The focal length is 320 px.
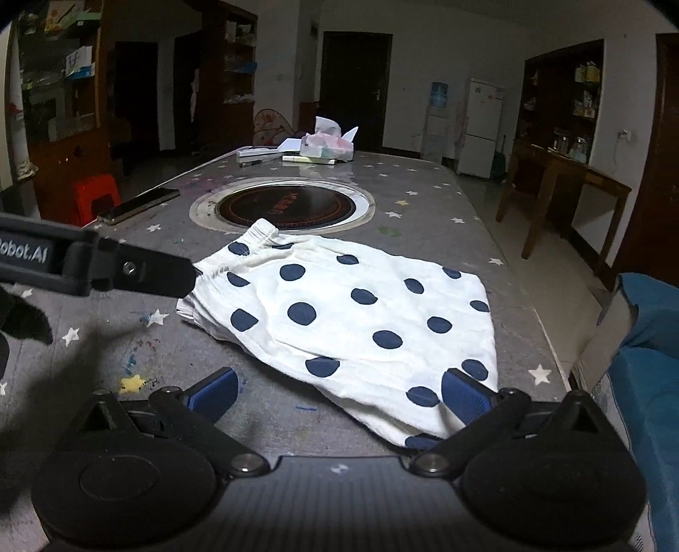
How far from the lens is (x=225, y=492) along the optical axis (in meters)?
0.046

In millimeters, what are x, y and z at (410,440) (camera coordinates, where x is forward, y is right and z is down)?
(155, 39, 80)

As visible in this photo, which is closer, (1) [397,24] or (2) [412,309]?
(2) [412,309]

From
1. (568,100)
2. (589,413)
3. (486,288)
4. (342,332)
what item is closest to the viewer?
(589,413)

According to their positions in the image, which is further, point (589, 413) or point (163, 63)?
point (163, 63)

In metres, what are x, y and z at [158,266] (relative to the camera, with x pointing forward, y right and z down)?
(0.114, -0.073, -0.011)

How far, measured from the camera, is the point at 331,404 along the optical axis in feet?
0.645

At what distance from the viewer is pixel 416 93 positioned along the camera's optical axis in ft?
12.677

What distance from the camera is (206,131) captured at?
325.2cm

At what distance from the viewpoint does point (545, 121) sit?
2.902 m

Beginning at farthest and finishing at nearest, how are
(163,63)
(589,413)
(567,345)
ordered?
1. (163,63)
2. (567,345)
3. (589,413)

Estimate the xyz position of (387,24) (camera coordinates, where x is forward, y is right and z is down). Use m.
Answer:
(3.333, 0.726, -3.946)

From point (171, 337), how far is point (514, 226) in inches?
114.95

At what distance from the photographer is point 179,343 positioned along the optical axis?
22.9 centimetres

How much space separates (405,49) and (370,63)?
573 millimetres

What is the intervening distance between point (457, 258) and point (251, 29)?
4455mm

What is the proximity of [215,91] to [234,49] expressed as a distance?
0.661m

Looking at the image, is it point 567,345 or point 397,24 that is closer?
point 567,345

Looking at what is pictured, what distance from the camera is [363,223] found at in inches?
17.61

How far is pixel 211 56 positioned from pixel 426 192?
12.098 ft

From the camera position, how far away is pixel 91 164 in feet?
5.187

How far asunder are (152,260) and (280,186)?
526 mm

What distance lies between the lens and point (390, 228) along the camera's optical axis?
441mm
